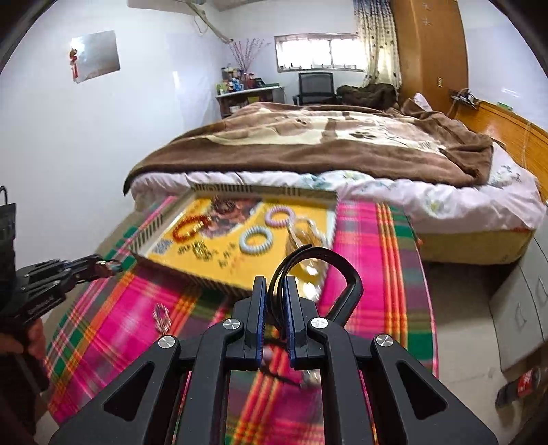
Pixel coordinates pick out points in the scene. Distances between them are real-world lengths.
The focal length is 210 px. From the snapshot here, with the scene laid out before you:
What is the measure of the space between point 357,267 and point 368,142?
0.737 metres

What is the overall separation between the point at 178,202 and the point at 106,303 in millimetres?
259

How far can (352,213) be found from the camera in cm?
36.7

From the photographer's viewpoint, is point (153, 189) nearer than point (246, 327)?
No

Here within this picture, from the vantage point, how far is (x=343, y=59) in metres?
1.863

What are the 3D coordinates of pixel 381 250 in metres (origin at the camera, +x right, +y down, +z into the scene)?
(0.167, 0.031, 0.291)

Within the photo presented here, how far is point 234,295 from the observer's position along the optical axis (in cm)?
25.8

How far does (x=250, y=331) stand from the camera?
74 mm

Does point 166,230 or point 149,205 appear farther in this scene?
point 149,205

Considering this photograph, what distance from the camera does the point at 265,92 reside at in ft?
7.004

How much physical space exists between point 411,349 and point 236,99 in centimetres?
279.4

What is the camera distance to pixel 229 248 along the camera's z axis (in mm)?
327

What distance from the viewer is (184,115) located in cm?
172.4

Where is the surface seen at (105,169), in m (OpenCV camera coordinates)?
(-1.149, -0.418, 1.074)

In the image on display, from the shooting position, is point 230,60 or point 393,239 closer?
point 393,239

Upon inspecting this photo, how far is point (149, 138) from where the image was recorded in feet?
4.578

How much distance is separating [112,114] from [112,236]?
2.885 ft

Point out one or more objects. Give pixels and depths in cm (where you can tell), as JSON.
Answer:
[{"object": "grey drawer cabinet", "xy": [524, 308]}, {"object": "black hairband", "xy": [346, 270], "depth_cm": 12.8}, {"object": "floor", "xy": [465, 337]}, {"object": "silver chain bracelet", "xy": [161, 317]}]
